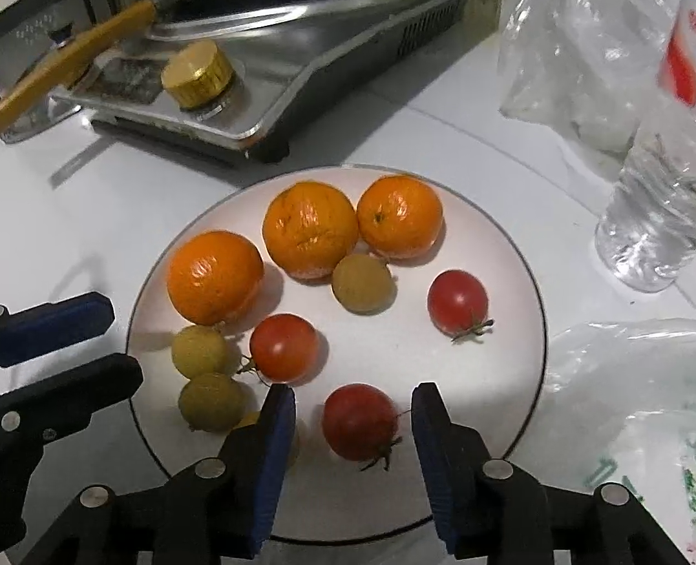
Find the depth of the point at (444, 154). approx. 259 millimetres
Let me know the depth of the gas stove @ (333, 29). approx. 222 millimetres
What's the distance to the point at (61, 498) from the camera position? approx. 139 millimetres
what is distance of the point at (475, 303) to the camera approx. 154 millimetres
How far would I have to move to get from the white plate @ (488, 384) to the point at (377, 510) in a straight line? approx. 67 millimetres
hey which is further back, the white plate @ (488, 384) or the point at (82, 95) the point at (82, 95)
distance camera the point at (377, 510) approx. 117 millimetres
